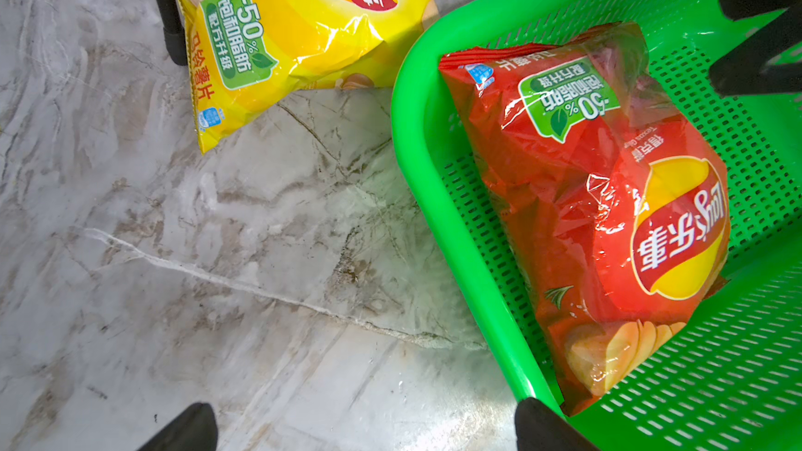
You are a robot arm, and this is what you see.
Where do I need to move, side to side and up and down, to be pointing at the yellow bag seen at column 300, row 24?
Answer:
Left by 0.038m; up by 0.112m
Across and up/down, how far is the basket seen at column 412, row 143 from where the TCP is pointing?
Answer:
Right by 0.025m; up by 0.058m
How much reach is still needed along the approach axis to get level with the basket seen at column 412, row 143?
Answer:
Around 0.100m
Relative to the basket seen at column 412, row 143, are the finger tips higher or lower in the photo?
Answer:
Lower
